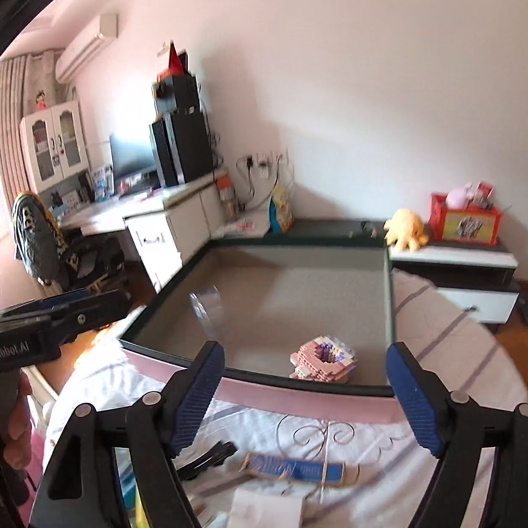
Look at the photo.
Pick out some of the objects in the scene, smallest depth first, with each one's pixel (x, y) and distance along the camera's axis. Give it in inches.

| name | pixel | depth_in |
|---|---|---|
| blue rectangular package | [262, 465] | 6.5 |
| pink block toy | [321, 358] | 9.2 |
| black speaker | [174, 93] | 35.3 |
| black speaker | [160, 143] | 38.7 |
| red toy box | [472, 224] | 38.9 |
| orange octopus plush toy | [405, 229] | 40.0 |
| black speaker | [191, 153] | 43.4 |
| computer monitor | [132, 153] | 49.1 |

